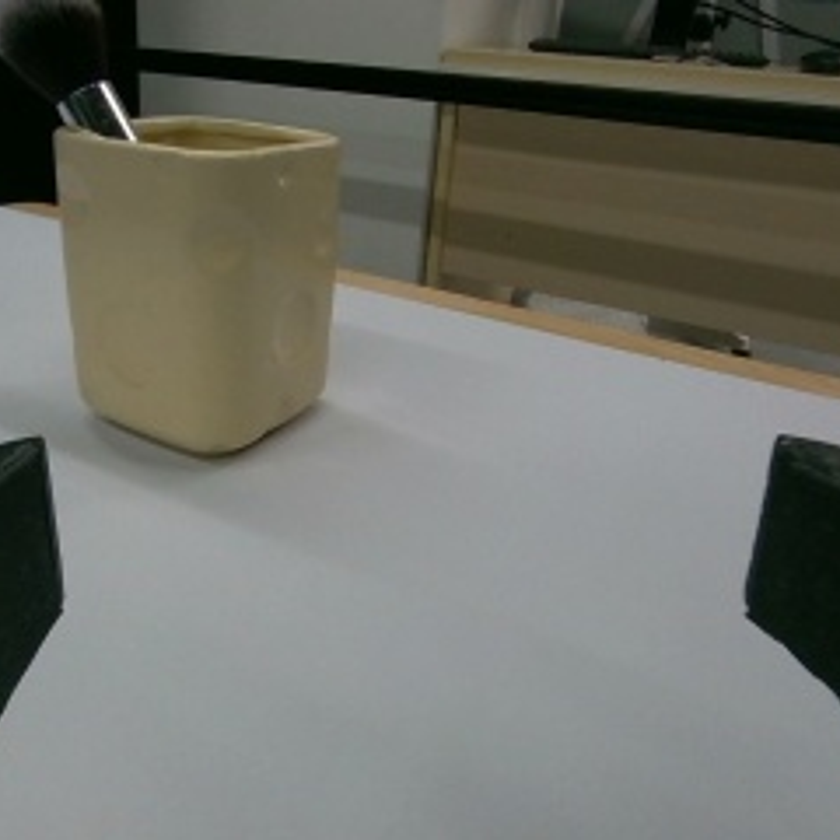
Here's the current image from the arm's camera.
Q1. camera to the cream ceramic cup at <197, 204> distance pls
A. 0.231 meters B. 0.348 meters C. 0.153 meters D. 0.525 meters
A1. A

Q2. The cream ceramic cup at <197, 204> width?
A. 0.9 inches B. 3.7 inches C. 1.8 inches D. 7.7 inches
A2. B

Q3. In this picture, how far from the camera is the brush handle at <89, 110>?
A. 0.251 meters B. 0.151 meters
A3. A

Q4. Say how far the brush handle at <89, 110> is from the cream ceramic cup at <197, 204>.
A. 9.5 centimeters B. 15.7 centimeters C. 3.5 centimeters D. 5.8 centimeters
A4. D

